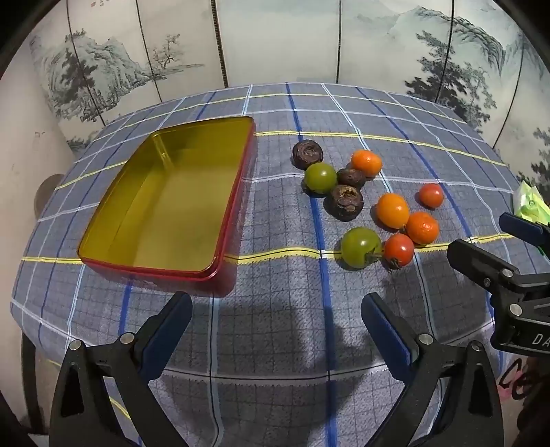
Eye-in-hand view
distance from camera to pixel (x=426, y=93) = 61.9 centimeters
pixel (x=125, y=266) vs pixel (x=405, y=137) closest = pixel (x=125, y=266)
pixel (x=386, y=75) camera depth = 64.2 centimeters
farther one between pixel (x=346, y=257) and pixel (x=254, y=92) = pixel (x=254, y=92)
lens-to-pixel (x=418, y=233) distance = 17.8 centimeters
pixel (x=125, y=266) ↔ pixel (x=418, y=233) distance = 27.4 centimeters
